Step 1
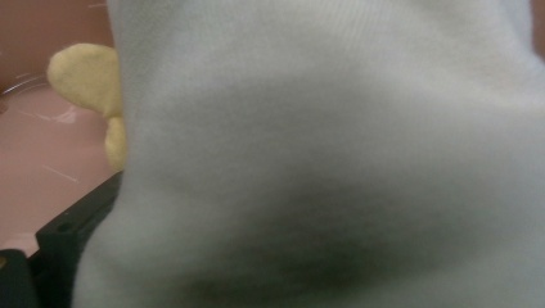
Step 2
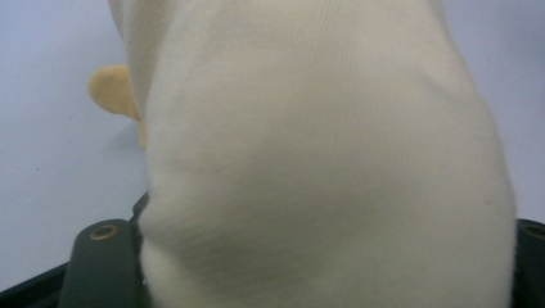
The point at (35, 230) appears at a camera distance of 4.4 inches.
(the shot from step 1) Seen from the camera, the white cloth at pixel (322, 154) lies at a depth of 1.9 inches.
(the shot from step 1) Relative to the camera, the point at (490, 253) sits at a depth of 2.1 inches.
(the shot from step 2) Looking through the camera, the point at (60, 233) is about 4.4 inches away.
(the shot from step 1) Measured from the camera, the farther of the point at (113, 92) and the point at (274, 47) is the point at (113, 92).
